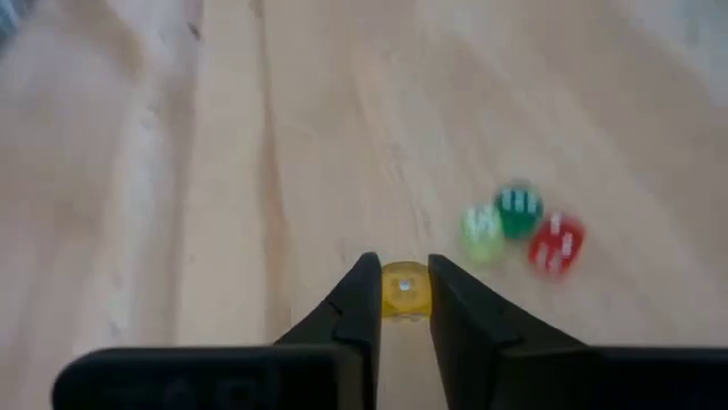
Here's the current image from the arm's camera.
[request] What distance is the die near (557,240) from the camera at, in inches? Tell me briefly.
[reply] Around 4.9 inches.
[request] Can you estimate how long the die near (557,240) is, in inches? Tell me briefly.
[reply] I'd say 0.8 inches.
